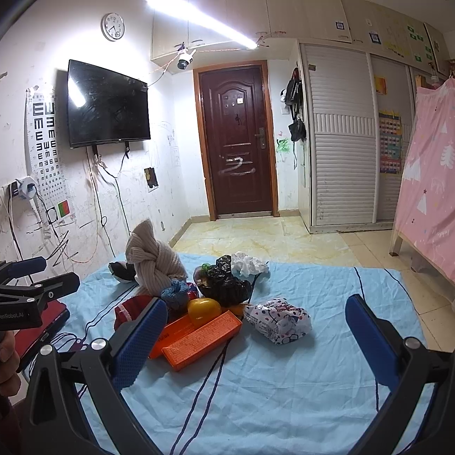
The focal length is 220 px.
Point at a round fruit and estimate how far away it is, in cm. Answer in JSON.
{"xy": [203, 309], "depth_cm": 23.3}
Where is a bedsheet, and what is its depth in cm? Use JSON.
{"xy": [288, 391], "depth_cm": 16.3}
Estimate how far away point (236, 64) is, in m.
1.951
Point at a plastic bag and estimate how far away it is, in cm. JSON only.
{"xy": [226, 285], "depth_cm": 25.1}
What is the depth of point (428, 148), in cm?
108.5
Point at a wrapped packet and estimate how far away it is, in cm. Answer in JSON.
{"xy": [277, 320], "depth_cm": 22.0}
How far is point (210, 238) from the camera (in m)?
2.333
